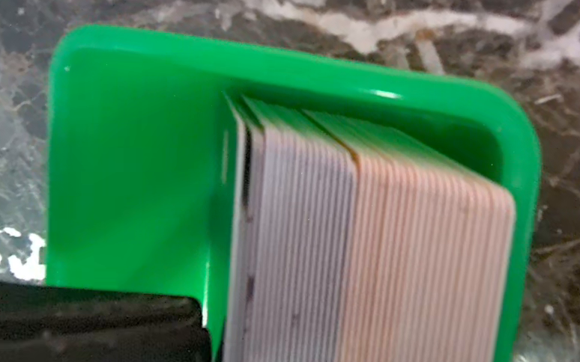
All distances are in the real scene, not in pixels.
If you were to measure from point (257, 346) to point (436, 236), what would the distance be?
0.113 ft

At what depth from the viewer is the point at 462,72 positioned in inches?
4.23

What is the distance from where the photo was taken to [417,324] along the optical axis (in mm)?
75

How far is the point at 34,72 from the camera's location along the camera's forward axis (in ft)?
0.58

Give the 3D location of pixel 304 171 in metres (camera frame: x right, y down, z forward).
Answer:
(0.003, -0.001, 0.078)

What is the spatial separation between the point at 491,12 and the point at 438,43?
1.3 centimetres

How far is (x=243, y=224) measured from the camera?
85mm

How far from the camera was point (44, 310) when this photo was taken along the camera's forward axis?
0.329 feet

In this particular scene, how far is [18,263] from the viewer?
0.20 meters

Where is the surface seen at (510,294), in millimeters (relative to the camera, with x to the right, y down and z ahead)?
(32, 16, 69)

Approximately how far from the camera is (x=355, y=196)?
75mm

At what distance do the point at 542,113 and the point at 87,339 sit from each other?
96 mm

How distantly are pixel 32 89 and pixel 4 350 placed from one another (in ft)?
0.35

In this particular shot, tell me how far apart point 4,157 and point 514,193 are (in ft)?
0.57

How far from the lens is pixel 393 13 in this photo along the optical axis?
0.371 ft

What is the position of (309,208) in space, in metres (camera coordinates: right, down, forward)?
(0.004, 0.004, 0.079)

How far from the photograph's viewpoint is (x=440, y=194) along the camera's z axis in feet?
0.23
